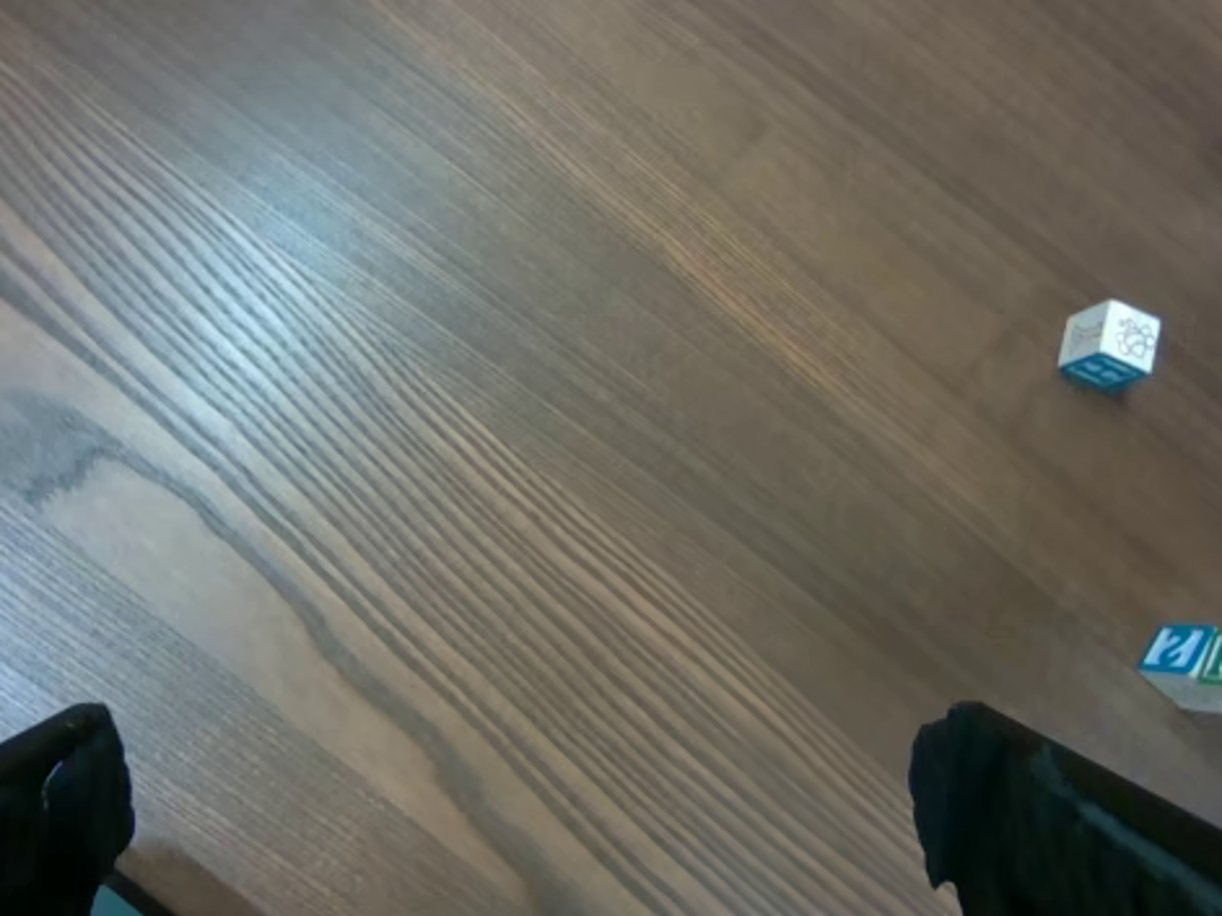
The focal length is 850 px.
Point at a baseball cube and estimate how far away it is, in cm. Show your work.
Location: (1111, 336)
Opposite edges: (1095, 387), (1123, 304)
Size in pixels = sqrt((1123 - 1095)**2 + (387 - 304)**2) = 88 px
Real size ~ 4.4 cm
Depth = focal length * real size / size in pixels = 850 * 4.4 / 88 = 42.5 cm
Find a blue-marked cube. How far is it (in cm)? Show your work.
Location: (1174, 655)
Opposite edges: (1188, 626), (1188, 709)
Size in pixels = 709 - 626 = 83 px
Real size ~ 4.2 cm
Depth = focal length * real size / size in pixels = 850 * 4.2 / 83 = 43.0 cm
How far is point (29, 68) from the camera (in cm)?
38.3
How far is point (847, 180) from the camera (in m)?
0.442
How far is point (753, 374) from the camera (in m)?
0.413
